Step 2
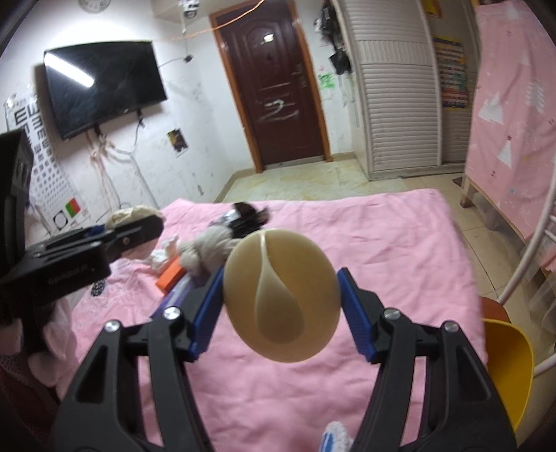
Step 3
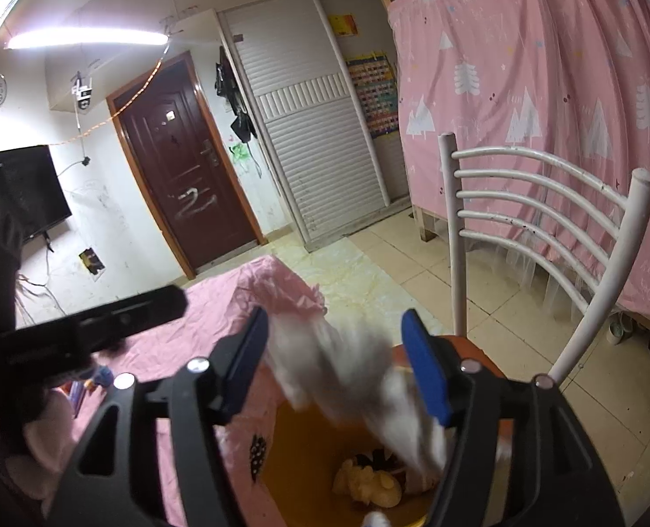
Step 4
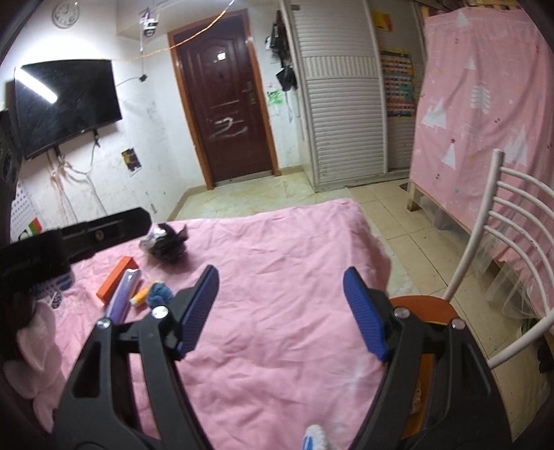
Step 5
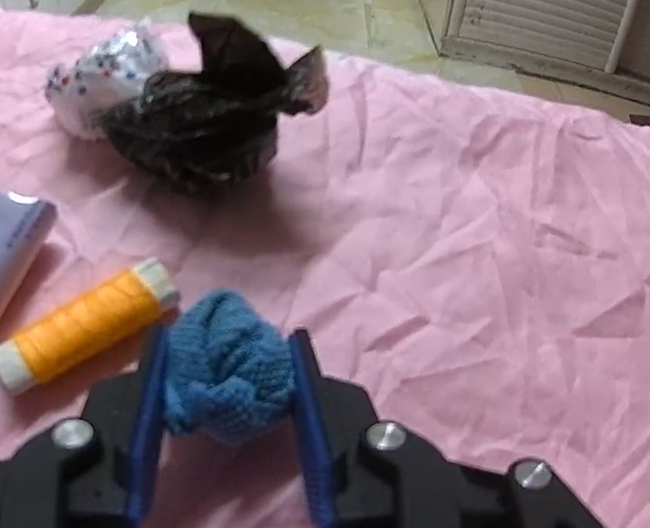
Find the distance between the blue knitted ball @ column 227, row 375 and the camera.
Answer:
0.10 meters.
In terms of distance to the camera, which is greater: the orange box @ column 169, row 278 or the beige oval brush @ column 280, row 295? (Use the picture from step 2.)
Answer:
The orange box.
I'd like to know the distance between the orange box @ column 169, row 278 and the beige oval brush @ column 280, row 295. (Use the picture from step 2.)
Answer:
0.21 meters.
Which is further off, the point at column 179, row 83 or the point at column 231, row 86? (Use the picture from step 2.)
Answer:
The point at column 231, row 86.
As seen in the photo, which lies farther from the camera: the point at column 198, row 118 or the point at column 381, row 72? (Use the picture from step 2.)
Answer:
The point at column 198, row 118.
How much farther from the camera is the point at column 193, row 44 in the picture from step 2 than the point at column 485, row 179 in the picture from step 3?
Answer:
0.65 meters.
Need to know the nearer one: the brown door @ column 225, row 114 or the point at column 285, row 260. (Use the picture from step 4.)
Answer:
The point at column 285, row 260.
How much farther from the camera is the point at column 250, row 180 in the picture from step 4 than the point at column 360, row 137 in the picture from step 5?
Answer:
2.30 meters.
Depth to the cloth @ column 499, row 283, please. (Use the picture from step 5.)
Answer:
0.16 meters.
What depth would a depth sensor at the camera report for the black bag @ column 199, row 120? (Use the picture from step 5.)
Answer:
0.14 meters.
